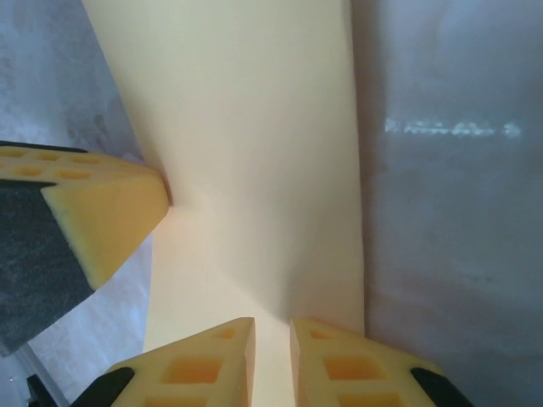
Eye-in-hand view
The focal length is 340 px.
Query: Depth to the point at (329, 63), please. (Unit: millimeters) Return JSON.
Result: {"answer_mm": 70}
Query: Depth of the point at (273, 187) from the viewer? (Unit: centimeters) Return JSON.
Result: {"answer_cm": 8.8}
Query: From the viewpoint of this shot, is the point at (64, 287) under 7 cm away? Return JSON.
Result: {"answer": false}
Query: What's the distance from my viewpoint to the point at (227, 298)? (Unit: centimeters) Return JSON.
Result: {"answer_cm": 11.4}
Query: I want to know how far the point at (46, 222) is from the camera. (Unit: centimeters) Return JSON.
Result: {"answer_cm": 8.4}
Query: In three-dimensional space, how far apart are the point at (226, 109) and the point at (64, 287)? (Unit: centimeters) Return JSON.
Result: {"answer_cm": 6.5}
